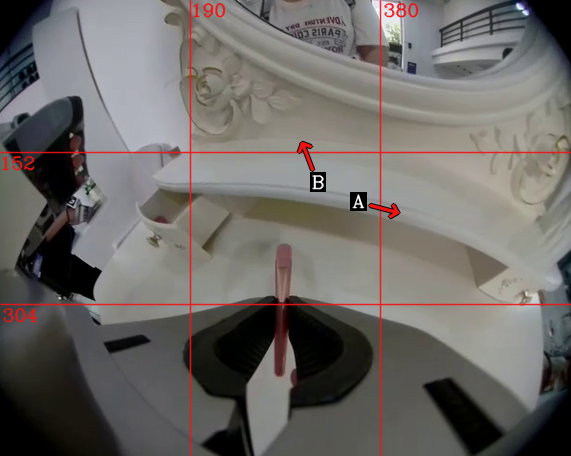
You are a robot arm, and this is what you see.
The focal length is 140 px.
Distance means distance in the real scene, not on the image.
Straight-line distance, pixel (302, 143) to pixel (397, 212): fifteen centimetres.
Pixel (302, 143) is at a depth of eighteen centimetres.
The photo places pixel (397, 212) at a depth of ten centimetres.
